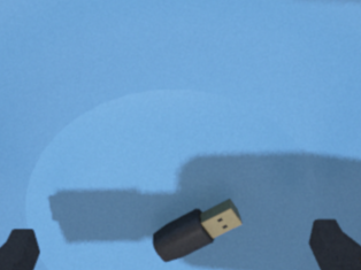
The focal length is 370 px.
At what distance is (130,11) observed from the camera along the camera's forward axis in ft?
0.310

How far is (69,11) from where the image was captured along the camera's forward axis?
0.092 metres

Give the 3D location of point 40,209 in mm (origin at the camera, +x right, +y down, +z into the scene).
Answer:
(-52, 28, 136)

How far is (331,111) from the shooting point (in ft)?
0.377

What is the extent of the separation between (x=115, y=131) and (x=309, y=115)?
0.204 feet

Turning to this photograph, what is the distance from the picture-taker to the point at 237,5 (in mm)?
93

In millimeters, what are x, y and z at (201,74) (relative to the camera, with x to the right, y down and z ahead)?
(6, -18, 112)

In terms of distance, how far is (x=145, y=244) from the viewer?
0.473 feet

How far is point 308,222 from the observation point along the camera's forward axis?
0.463 ft

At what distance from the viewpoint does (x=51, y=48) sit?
10.0cm

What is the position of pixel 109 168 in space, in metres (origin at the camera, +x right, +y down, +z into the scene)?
(-0.025, 0.012, 0.129)

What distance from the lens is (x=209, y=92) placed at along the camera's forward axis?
118mm

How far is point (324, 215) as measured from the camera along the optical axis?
13.9cm
